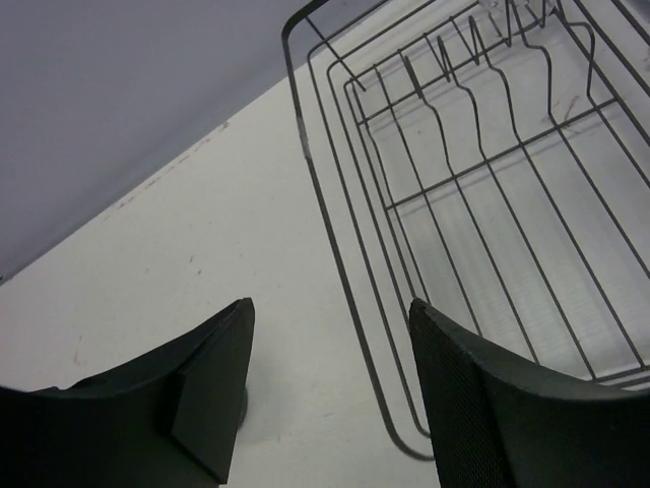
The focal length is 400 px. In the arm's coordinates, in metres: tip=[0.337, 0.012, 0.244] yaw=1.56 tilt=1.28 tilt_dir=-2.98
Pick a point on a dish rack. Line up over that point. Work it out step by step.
Dish rack: at (474, 137)
Going straight down, the gripper lands at: (468, 352)
Error right in the picture: about 0.030 m
Error up in the picture: about 0.199 m
Picture right, in the arm's axes = (cos(yaw), sin(yaw)) = (cos(1.56), sin(1.56)) = (0.011, 1.000)
Picture up, in the arm's axes = (-sin(yaw), cos(yaw)) = (-1.000, 0.011)
Move = error right * picture right + error up * picture up = 0.030 * (0.011, 1.000) + 0.199 * (-1.000, 0.011) = (-0.199, 0.032) m
Target = tip + move = (0.337, 0.012) + (-0.199, 0.032) = (0.138, 0.044) m
Distance to move = sqrt((-0.199)^2 + 0.032^2) = 0.202 m
Lined up to begin with (within 0.02 m)? 0.202 >= 0.02, so no
